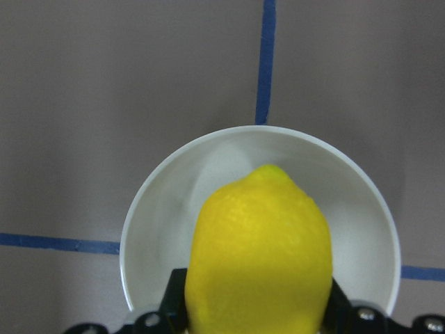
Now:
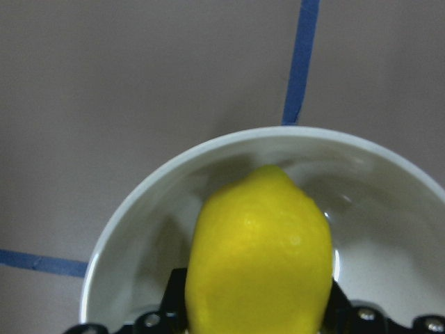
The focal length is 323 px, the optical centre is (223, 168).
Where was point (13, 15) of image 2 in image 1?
[48, 60]
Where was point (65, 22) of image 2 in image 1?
[87, 62]
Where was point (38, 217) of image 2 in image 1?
[77, 210]
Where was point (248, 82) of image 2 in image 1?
[227, 96]
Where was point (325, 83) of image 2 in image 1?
[284, 92]
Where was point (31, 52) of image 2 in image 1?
[64, 86]
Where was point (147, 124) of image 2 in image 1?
[154, 133]
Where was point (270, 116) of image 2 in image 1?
[245, 120]
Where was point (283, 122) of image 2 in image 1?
[255, 124]
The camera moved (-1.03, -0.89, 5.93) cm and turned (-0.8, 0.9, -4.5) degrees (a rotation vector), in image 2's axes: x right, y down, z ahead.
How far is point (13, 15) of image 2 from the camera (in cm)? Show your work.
In image 1: (48, 60)
Lens distortion: small
Corrected for the turn = (48, 60) rotated by (0.8, -0.9, 4.5) degrees = (50, 40)
Shift in x = 50 − 13 = 37 px
Pixels from centre = 50 − 223 = -173 px
Depth = (focal length × move right − pixels from centre × move ahead) / shift = (323 × (-1.03) − (-173) × 5.93) / 37 = (-332.69 − (-1025.89)) / 37 = 693.2 / 37 = 18.7 cm
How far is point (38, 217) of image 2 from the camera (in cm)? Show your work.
In image 1: (77, 210)
Lens distortion: small
Corrected for the turn = (77, 210) rotated by (0.8, -0.9, 4.5) degrees = (68, 194)
Shift in x = 68 − 38 = 30 px
Pixels from centre = 68 − 223 = -155 px
Depth = (focal length × move right − pixels from centre × move ahead) / shift = (323 × (-1.03) − (-155) × 5.93) / 30 = (-332.69 − (-919.15)) / 30 = 586.46 / 30 = 19.5 cm
